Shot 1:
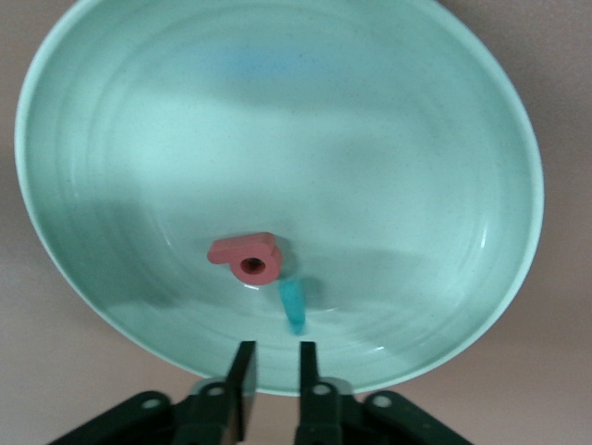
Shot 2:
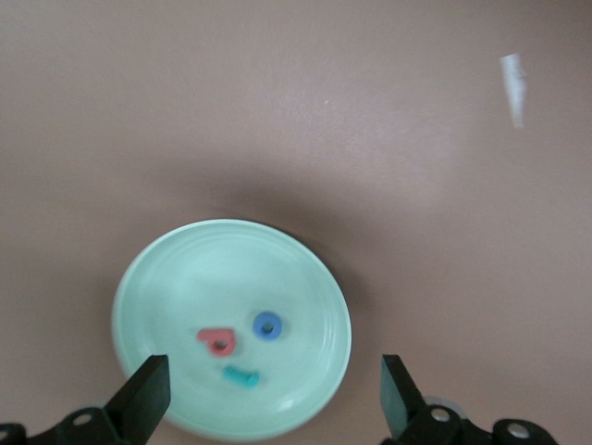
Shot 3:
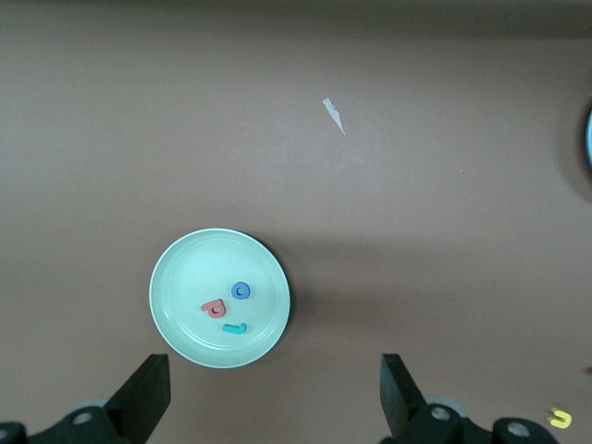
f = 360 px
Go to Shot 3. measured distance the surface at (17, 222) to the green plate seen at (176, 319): 28.3 cm.
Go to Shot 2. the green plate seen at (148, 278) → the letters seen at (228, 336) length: 8.5 cm.
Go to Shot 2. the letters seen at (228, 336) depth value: 31.9 cm.
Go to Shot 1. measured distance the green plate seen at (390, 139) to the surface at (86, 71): 10.8 cm.
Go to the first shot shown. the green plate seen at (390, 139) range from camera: 13.4 cm.
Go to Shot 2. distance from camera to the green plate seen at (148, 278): 30.6 cm.
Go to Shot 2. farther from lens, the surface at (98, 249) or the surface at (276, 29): The surface at (98, 249).
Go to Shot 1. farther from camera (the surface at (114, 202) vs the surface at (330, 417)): The surface at (114, 202).
